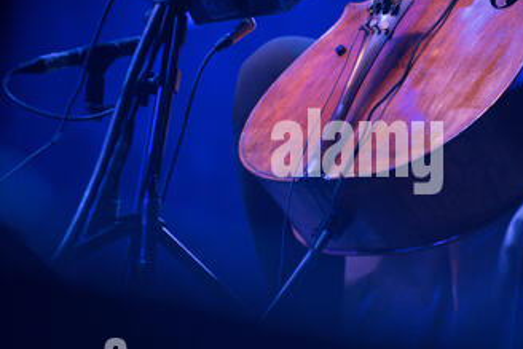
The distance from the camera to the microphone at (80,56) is 1731 mm.
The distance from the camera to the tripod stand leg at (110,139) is 1578 mm.
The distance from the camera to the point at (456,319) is 1893 mm.
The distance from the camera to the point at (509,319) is 1821 mm.
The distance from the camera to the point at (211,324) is 1281 mm.
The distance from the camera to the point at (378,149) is 1610 mm.
